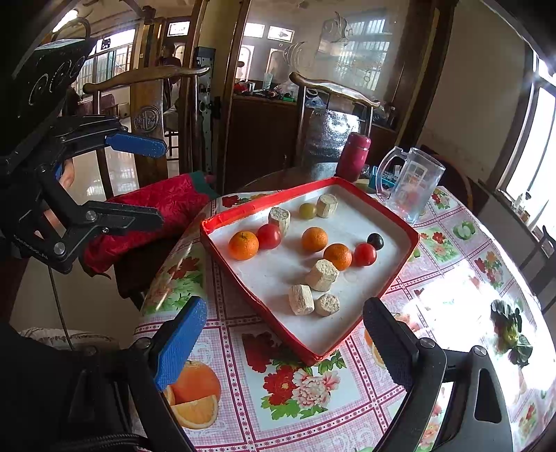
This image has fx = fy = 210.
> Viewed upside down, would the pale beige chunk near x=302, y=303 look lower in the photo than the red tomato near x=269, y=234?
no
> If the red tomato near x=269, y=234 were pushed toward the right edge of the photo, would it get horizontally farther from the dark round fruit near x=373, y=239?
no
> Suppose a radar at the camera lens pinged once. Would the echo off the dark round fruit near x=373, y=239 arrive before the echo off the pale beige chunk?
no
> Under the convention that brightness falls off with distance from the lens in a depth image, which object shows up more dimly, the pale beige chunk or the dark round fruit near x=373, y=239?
the dark round fruit
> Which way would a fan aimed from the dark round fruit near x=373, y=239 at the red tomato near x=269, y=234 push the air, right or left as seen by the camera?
left
